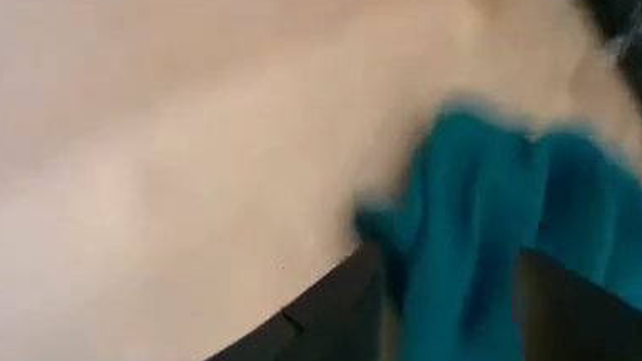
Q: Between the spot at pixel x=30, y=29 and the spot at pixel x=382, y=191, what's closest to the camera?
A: The spot at pixel x=30, y=29.
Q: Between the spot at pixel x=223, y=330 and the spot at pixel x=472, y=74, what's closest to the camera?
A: The spot at pixel x=223, y=330.
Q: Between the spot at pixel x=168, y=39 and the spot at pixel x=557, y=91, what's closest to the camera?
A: The spot at pixel x=168, y=39.
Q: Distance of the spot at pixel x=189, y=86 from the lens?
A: 9 inches.
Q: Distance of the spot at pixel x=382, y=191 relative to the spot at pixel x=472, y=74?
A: 6 inches.
